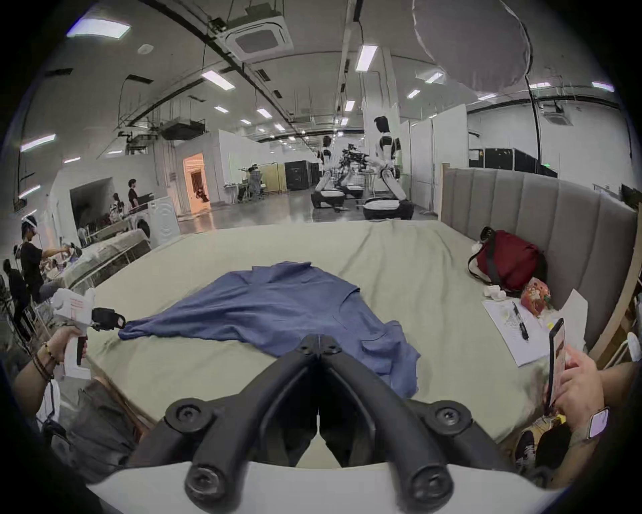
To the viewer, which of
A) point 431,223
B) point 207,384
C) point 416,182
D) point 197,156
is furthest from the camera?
point 197,156

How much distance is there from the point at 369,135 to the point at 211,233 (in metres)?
5.67

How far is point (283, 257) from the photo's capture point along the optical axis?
717 mm

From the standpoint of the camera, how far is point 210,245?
3.073 feet

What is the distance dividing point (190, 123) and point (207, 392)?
793.3 centimetres

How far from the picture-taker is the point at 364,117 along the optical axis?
4796 mm

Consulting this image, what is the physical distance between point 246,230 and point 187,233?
3467 mm

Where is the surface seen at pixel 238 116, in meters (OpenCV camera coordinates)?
(-3.610, -6.182, 6.319)

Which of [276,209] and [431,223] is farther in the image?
[276,209]

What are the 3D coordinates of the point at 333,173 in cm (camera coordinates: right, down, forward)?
(25.3, -176.0, 372.6)

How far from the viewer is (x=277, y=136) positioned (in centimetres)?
699.4

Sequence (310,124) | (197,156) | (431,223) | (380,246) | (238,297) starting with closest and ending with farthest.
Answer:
(238,297), (380,246), (431,223), (197,156), (310,124)

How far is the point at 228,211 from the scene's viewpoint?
533.5 cm

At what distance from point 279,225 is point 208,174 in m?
7.08

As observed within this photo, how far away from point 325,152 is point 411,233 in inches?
128.40

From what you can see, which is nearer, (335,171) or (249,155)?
(335,171)

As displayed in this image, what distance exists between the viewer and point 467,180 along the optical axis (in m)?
0.70

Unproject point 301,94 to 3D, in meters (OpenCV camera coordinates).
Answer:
(-0.852, -7.172, 6.311)

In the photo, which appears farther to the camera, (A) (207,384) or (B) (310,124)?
(B) (310,124)

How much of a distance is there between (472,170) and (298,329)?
998 millimetres

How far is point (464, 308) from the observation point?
14.32 inches

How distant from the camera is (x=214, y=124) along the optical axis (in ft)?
18.96

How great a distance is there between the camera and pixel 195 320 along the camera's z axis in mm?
379
